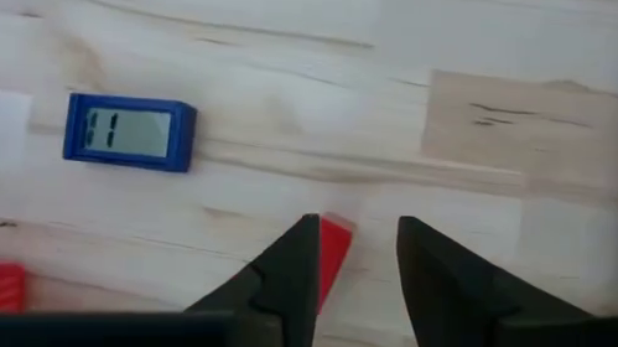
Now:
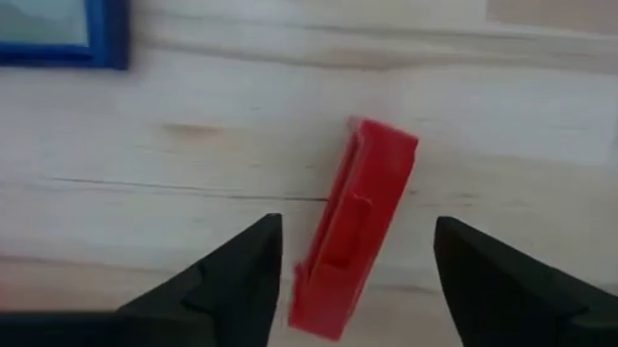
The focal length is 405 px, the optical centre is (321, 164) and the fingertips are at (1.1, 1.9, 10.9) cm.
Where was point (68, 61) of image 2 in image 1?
[153, 165]
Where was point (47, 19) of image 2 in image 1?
[147, 140]
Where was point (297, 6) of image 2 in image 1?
[294, 139]
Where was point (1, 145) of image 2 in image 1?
[106, 212]
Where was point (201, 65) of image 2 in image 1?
[231, 172]
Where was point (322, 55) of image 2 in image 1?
[307, 170]
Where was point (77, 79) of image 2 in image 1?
[157, 177]
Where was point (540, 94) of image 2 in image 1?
[458, 208]
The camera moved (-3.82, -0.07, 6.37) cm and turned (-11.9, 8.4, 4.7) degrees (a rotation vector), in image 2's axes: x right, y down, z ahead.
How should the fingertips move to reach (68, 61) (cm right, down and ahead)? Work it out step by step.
In image 1: (153, 165)
Lens distortion: small
With the camera's turn undone = (153, 165) rotated by (11.9, -8.4, -4.7) degrees = (71, 94)
Shift in y = 94 − 61 = 33 px
Pixels from centre = 94 − 164 = -70 px
Depth = (focal length × move down − pixels from centre × move ahead) / shift = (405 × (-0.07) − (-70) × 6.37) / 33 = (-28.35 − (-445.9)) / 33 = 417.55 / 33 = 12.7 cm
Right of the camera = (x − centre x) × depth / focal length = (68 − 321) × 12.7 / 405 = -7.9 cm
Down from the camera = (y − centre y) × depth / focal length = (61 − 164) × 12.7 / 405 = -3.2 cm
Offset = (right, down, depth) − fingertips = (-7.9, -3.2, 12.7) − (1.1, 1.9, 10.9) = (-9.0, -5.1, 1.8) cm
Between the fingers? no
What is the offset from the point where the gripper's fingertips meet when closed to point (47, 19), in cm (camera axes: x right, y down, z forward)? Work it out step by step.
In image 1: (147, 140)
Lens distortion: small
With the camera's turn undone = (147, 140) rotated by (11.9, -8.4, -4.7) degrees = (59, 67)
Shift in y = 67 − 19 = 48 px
Pixels from centre = 67 − 164 = -97 px
Depth = (focal length × move down − pixels from centre × move ahead) / shift = (405 × (-0.07) − (-97) × 6.37) / 48 = (-28.35 − (-617.89)) / 48 = 589.54 / 48 = 12.3 cm
Right of the camera = (x − centre x) × depth / focal length = (47 − 321) × 12.3 / 405 = -8.3 cm
Down from the camera = (y − centre y) × depth / focal length = (19 − 164) × 12.3 / 405 = -4.4 cm
Offset = (right, down, depth) − fingertips = (-8.3, -4.4, 12.3) − (1.1, 1.9, 10.9) = (-9.4, -6.3, 1.4) cm
Between the fingers? no
